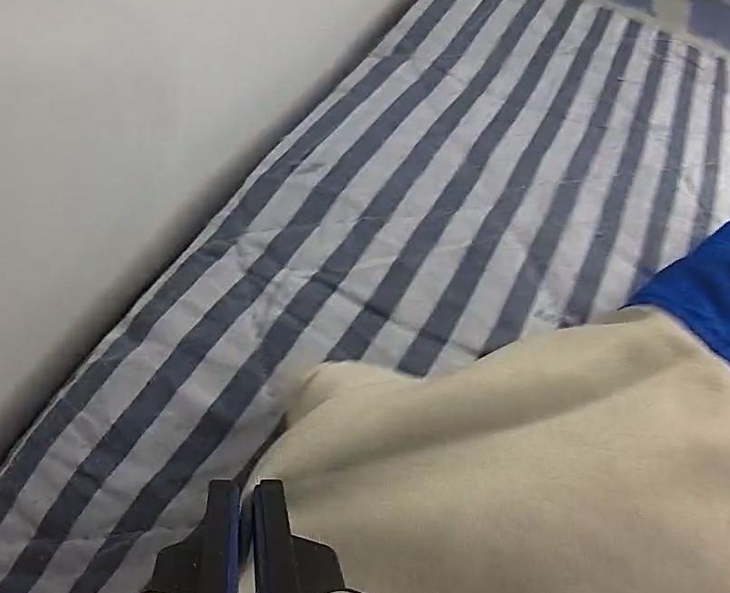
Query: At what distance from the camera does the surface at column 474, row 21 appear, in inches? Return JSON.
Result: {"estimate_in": 14.5}
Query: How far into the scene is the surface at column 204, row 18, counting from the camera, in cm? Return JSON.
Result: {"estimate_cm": 27.4}
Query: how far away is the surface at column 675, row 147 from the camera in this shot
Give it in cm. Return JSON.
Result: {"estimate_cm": 30.2}
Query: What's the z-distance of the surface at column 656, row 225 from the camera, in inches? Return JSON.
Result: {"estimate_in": 10.4}
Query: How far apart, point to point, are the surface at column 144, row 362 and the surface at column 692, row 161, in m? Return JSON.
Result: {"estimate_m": 0.326}
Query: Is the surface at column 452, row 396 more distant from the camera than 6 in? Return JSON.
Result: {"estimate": true}
